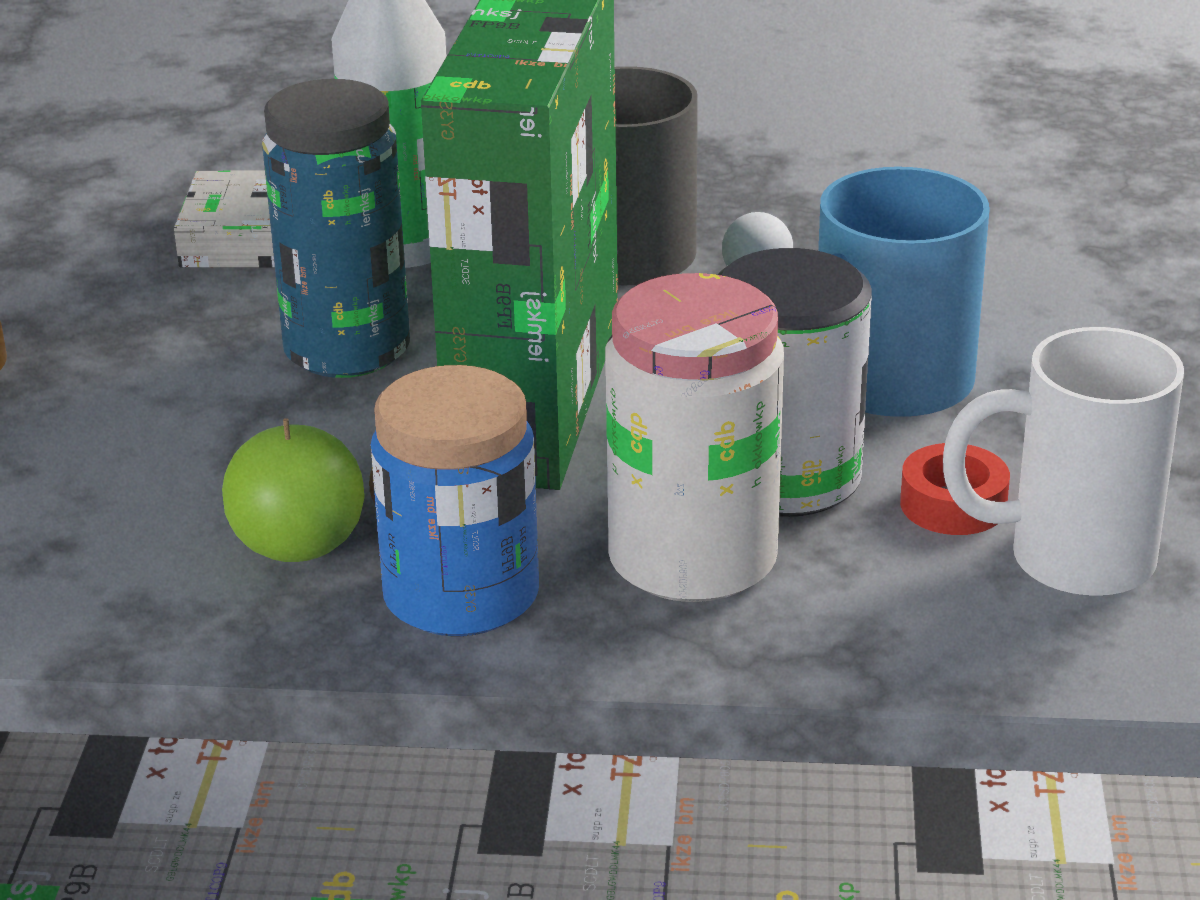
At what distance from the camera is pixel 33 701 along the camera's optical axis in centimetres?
102.5

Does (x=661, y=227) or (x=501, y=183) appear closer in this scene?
(x=501, y=183)

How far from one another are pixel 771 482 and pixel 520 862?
3.726 feet

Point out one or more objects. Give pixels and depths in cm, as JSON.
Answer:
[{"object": "mug", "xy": [1084, 459], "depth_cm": 102.3}, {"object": "jar", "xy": [694, 436], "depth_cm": 100.5}]

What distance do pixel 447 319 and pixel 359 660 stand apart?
0.563ft

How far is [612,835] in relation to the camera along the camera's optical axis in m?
2.138

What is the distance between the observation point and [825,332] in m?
1.060

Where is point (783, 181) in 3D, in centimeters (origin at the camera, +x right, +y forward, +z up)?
(11.1, 141.7, 16.3)

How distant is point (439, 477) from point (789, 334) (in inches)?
7.05

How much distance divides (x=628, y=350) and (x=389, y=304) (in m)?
0.247

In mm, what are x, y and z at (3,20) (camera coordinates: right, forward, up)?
(-421, 1648, 303)

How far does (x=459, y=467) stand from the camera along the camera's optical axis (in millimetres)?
990

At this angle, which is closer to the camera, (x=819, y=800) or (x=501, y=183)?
(x=501, y=183)

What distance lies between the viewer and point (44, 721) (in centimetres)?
103.1

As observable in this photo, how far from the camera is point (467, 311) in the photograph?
1092 millimetres

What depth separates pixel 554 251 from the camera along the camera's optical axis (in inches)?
42.12

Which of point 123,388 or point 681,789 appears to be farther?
point 681,789

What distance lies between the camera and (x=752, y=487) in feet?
3.381
